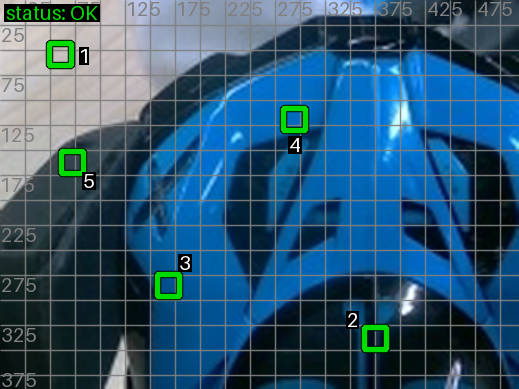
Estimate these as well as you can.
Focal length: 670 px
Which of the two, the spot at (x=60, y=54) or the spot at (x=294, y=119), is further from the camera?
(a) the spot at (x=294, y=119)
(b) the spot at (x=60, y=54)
b
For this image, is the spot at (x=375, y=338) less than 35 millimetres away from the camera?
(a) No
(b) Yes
a
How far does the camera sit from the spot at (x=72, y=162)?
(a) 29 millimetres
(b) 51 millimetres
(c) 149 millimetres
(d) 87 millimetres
d
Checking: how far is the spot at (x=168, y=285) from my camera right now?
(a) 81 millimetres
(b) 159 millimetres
a
